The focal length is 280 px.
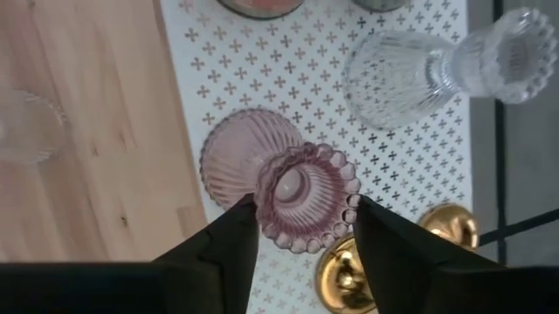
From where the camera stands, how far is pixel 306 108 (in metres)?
0.189

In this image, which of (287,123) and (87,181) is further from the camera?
(87,181)

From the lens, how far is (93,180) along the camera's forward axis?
0.277 metres

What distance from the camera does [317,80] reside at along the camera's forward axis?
0.189 m

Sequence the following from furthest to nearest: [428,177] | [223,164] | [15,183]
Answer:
[15,183] > [428,177] > [223,164]

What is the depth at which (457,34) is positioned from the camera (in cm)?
21.5

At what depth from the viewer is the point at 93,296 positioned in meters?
0.036

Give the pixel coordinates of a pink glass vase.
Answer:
(305, 196)

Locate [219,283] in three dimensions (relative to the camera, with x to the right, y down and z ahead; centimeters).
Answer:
(-1.2, 2.6, 5.9)

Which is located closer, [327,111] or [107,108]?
[327,111]

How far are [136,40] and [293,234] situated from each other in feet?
0.897

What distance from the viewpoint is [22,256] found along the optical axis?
266 millimetres

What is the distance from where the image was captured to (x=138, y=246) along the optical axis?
0.966 ft

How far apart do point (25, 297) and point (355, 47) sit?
0.202 m

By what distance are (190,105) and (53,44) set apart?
19.3 centimetres

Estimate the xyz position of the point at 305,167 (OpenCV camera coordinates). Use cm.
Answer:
(0.9, 0.3, 9.6)

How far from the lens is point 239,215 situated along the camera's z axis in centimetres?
8.5

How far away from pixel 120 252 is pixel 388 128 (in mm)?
284
